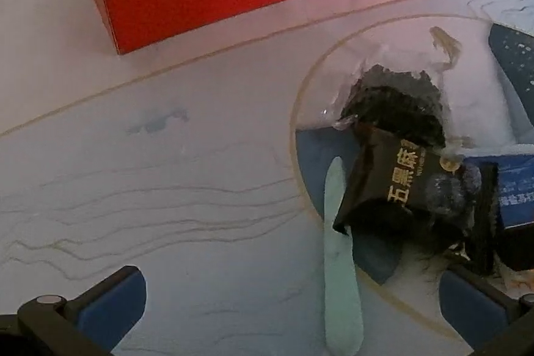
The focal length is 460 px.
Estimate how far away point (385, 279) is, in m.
0.186
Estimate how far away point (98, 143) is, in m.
0.232
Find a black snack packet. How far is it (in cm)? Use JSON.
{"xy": [404, 190], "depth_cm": 17.7}
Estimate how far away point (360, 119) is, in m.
0.214
